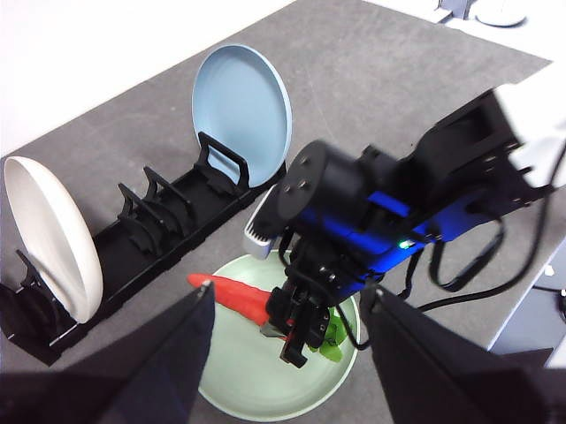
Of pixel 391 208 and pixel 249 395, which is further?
pixel 249 395

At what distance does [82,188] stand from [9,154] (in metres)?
0.222

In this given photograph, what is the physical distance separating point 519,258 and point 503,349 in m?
0.846

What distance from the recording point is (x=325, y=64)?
0.820m

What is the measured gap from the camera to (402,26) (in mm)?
885

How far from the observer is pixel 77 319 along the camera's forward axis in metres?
0.458

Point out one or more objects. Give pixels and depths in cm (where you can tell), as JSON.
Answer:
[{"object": "rack", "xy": [151, 239], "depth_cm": 55.0}, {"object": "carrot", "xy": [234, 296]}, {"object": "plate", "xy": [248, 384], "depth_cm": 42.9}]

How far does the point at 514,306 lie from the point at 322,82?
516mm

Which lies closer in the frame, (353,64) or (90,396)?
(90,396)

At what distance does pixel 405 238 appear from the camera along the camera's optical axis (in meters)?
0.267

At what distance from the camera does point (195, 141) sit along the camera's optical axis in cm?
70.4

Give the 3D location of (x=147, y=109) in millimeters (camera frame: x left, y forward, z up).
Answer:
(273, 775, 199)

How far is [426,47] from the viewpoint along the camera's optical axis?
82.8 centimetres

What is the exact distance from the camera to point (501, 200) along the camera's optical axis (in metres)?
0.243

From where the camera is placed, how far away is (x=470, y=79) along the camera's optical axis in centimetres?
74.6

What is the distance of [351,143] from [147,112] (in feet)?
1.293

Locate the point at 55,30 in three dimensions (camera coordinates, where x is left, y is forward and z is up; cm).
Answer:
(40.0, 68.8, 31.2)

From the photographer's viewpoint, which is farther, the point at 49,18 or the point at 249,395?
the point at 49,18
